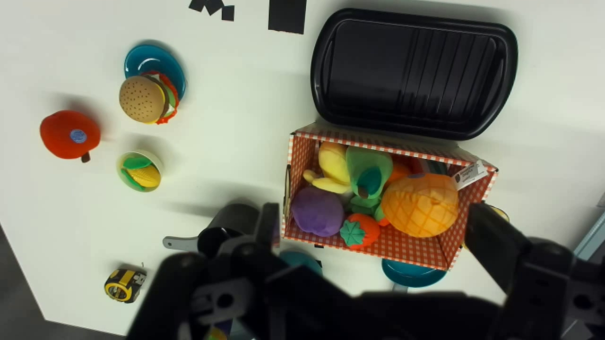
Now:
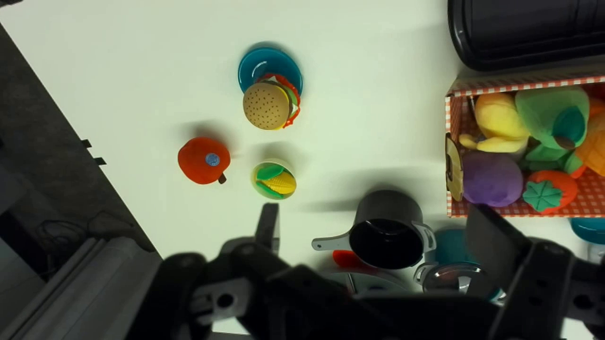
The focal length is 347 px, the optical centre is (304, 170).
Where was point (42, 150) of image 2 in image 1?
out of view
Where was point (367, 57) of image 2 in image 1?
[245, 84]
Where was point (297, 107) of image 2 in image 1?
[173, 109]
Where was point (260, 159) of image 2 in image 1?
[131, 148]
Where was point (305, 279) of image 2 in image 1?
on the gripper
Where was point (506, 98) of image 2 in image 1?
[340, 148]
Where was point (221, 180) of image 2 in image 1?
[84, 159]
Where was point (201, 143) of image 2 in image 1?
[69, 117]
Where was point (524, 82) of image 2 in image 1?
[349, 139]
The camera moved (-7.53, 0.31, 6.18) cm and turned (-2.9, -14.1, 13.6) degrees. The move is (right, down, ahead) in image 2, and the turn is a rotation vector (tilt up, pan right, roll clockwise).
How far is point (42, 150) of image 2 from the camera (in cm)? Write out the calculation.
In image 1: out of view, so can't triangulate
Depth by eye ~ 203.3 cm
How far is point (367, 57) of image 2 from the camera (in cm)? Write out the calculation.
In image 1: (245, 84)
Lens distortion: small
Corrected for the turn = (245, 84) rotated by (2.9, 14.1, -13.6) degrees = (309, 73)
Parallax in x = 309 - 367 = -58 px
Pixels from centre = 309 - 304 = 5 px
Depth = (focal length * move right - pixels from centre * move ahead) / parallax = (347 * (-7.53) - 5 * 6.18) / (-58) = (-2612.91 - 30.9) / (-58) = -2643.81 / (-58) = 45.6 cm
